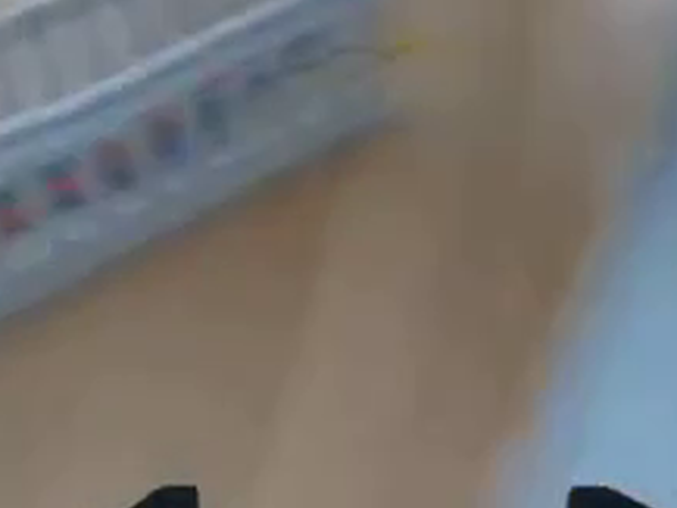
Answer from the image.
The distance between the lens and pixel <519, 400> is 21.9 centimetres.
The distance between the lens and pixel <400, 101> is 29.9 centimetres.
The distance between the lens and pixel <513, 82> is 30.0 centimetres.
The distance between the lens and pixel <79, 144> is 23.3 centimetres.
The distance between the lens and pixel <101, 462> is 21.4 centimetres.
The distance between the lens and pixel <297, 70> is 26.2 centimetres.
